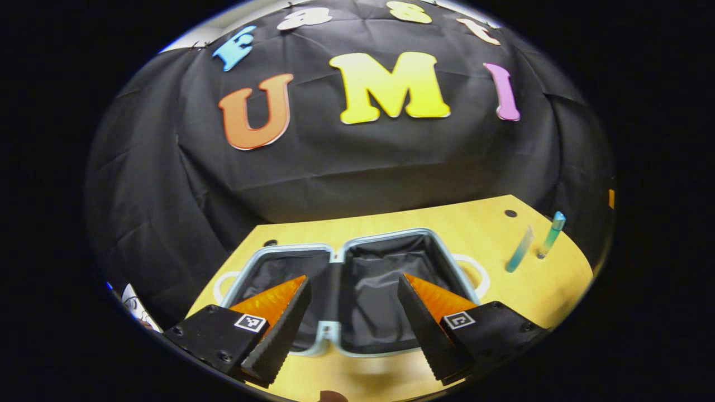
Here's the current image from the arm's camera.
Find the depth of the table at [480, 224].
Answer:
about 17.9 in
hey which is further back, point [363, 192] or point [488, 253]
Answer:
point [363, 192]
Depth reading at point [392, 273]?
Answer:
about 13.3 in
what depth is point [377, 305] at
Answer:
about 10.5 in
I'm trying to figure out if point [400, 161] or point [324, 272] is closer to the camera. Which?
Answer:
point [324, 272]
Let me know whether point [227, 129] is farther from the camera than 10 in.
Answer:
yes
